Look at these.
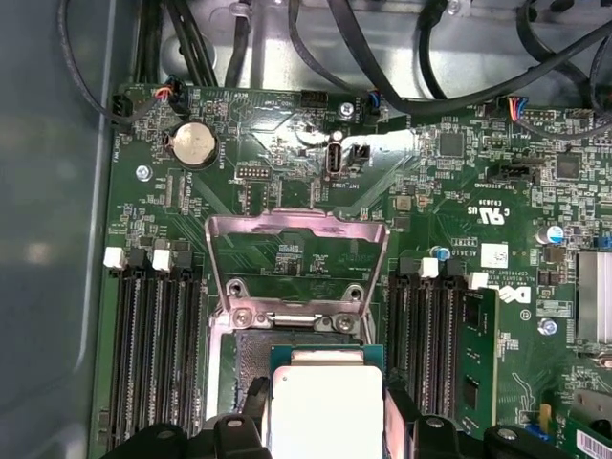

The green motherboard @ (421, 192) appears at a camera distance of 18.3 cm.
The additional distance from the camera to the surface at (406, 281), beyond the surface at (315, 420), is 2.4 cm.
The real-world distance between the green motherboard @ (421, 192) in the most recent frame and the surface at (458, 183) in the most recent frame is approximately 1.9 cm.
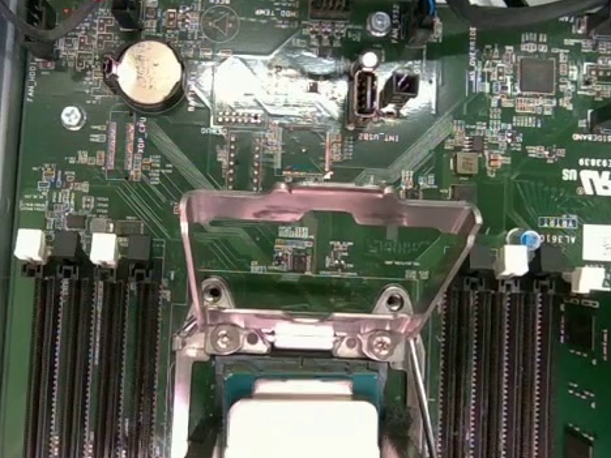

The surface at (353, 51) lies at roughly 16.6 cm from the camera.
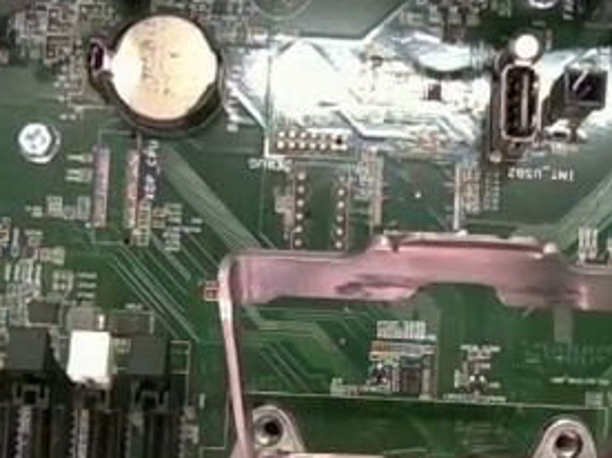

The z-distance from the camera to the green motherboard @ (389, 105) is 17.2 cm.
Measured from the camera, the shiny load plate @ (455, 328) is 16.4 cm away.
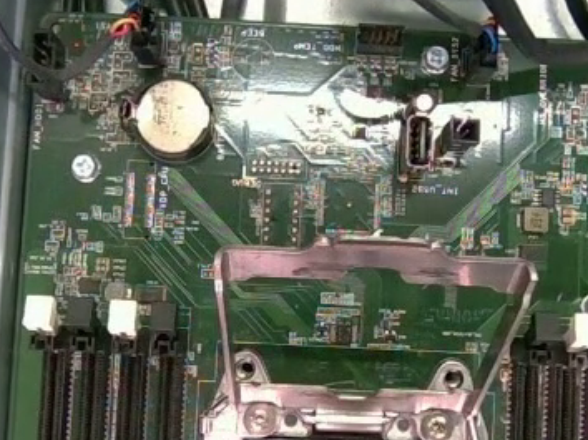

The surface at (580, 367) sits 16.9 cm from the camera.
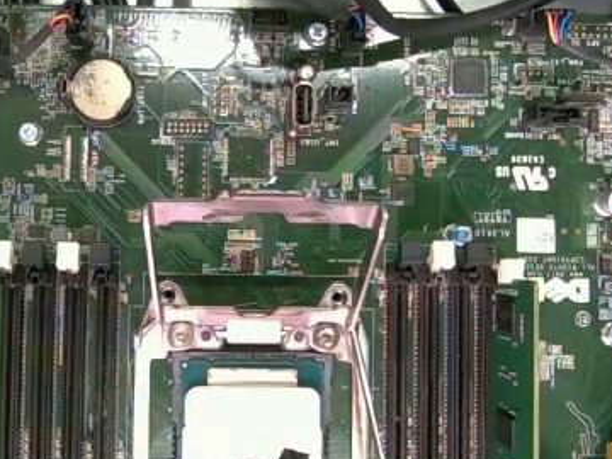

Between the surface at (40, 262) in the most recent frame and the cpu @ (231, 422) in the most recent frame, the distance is 7.8 cm.
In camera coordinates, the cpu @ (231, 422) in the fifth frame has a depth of 21.2 cm.
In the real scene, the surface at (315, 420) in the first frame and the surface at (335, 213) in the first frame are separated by 9.0 cm, point to point.
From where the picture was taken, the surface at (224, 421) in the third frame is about 16.3 cm away.
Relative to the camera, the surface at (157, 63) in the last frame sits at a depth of 22.1 cm.
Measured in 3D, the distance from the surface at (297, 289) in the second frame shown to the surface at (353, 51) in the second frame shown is 7.8 cm.
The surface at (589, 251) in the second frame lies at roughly 17.0 cm from the camera.
